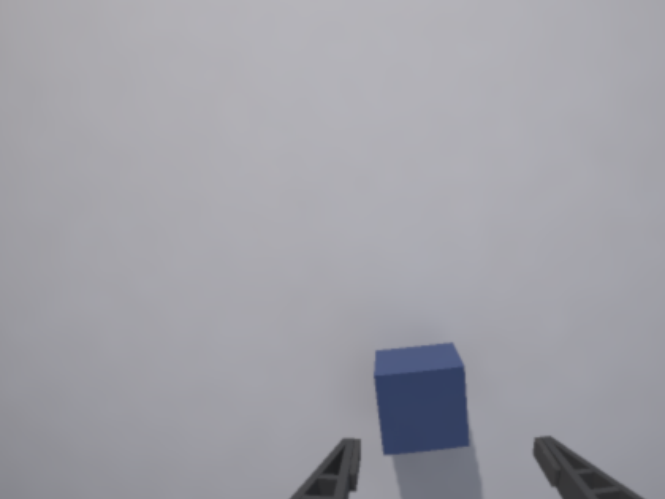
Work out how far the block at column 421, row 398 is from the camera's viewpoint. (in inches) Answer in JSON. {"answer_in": 6.3}
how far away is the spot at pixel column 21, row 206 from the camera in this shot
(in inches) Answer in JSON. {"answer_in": 8.1}
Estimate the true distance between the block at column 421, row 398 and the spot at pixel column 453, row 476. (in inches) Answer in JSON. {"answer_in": 2.5}
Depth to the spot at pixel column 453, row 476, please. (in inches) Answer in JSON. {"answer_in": 7.6}
